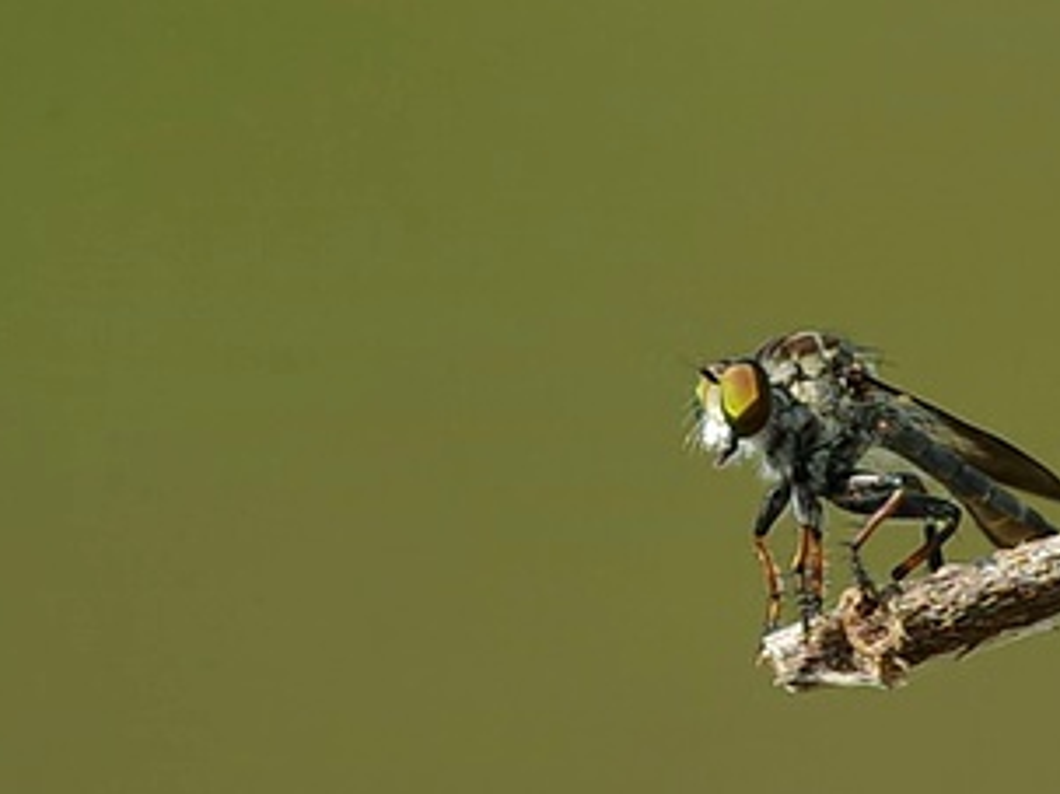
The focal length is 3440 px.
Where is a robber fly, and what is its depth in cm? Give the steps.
Pixel: (830, 449)
Endpoints: (697, 403), (1058, 529)
Size in pixels = √((1058 - 697)² + (529 - 403)²) = 382 px
Actual size ≈ 1.4 cm
Depth = focal length · actual size / size in pixels = 3440 · 1.4 / 382 = 12.6 cm
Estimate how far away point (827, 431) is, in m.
0.121
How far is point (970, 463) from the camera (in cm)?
12.2
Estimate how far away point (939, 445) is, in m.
0.122
